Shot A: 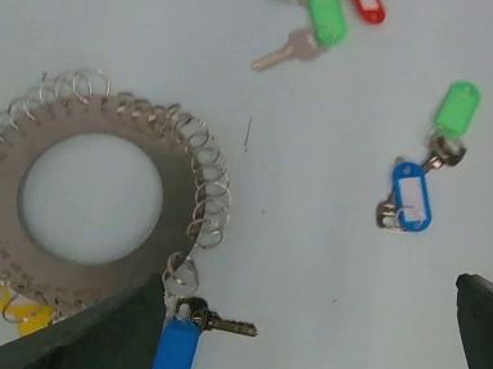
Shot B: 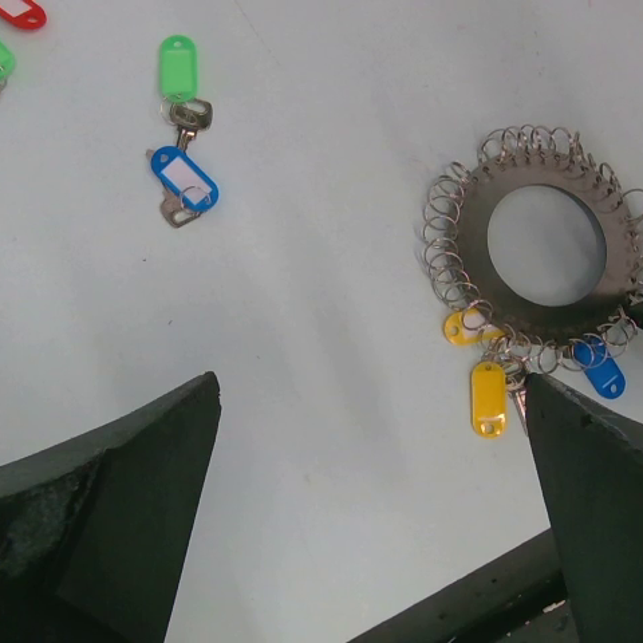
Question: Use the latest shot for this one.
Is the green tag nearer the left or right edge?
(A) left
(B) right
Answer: A

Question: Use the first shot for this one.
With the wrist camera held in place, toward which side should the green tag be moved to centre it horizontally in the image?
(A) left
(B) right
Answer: A

